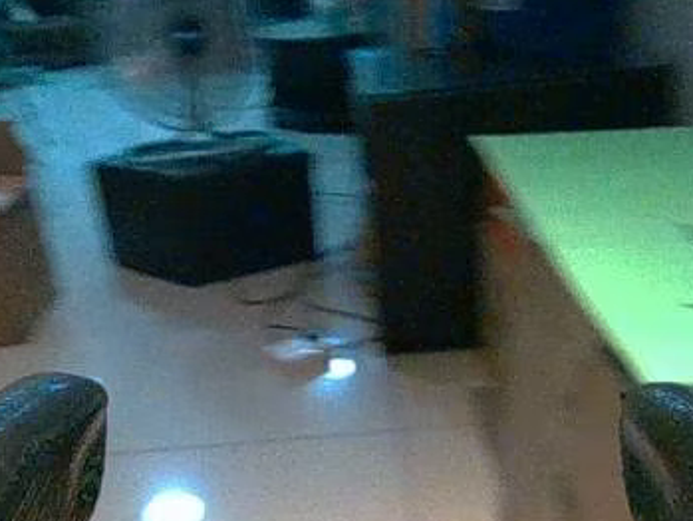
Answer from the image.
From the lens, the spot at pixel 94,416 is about 9 cm away.
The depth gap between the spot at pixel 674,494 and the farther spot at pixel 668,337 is 51 cm.
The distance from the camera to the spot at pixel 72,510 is 9 cm.
